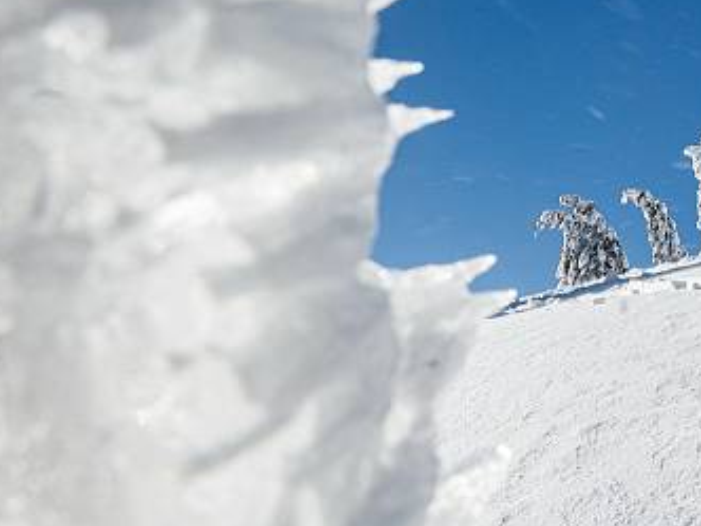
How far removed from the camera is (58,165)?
0.62 meters

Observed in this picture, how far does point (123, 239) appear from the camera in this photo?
631 mm

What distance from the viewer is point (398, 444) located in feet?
2.46

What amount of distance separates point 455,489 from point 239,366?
28 centimetres

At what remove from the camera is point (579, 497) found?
182cm

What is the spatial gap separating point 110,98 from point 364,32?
0.25 meters

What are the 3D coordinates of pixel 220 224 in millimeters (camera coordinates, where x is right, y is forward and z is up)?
(-104, 661, 30)

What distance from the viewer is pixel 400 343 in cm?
76

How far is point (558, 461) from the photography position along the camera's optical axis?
2064 millimetres

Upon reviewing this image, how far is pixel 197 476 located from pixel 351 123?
0.33 m

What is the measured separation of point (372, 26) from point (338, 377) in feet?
1.08

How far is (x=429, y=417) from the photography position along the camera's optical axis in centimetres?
78

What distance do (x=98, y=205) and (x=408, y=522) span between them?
377 mm

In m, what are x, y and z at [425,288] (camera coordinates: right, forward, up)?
(0.07, 0.80, -0.02)

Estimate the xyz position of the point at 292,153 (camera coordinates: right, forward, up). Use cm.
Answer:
(-5, 70, 9)

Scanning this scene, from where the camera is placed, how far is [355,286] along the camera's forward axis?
2.38 ft

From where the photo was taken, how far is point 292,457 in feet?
2.17

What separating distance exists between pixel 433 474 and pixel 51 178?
42 centimetres
